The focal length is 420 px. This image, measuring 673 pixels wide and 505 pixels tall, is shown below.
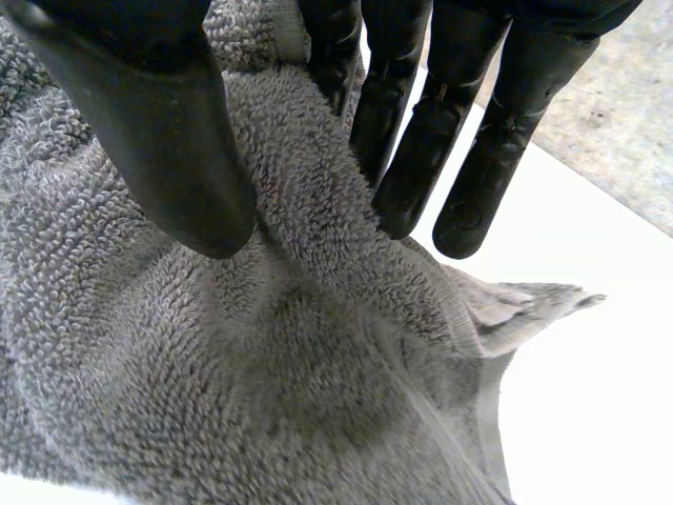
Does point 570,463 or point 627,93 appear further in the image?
point 627,93

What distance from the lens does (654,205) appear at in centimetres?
55.1

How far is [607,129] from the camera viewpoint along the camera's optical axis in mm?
557

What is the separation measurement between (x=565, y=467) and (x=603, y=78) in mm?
485

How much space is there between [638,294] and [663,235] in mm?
163

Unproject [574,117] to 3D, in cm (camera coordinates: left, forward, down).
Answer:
(-33.9, 57.6, -18.5)

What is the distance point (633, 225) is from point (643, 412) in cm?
26.3

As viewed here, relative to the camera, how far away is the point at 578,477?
0.33 m

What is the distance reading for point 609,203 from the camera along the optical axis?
0.55m

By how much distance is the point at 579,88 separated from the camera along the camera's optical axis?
562 millimetres

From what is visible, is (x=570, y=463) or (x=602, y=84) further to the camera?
(x=602, y=84)

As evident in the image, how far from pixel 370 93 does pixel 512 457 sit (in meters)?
0.32

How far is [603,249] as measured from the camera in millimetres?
465

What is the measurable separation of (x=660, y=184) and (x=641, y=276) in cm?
16.7

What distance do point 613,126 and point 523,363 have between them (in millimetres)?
382

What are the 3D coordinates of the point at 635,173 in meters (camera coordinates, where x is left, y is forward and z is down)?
(-0.408, 0.553, -0.102)

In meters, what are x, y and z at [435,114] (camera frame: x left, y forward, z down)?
(-0.031, 0.124, -0.040)

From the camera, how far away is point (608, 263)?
45.3cm

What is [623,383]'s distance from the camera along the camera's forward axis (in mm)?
378

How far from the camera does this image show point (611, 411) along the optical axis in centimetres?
36.3
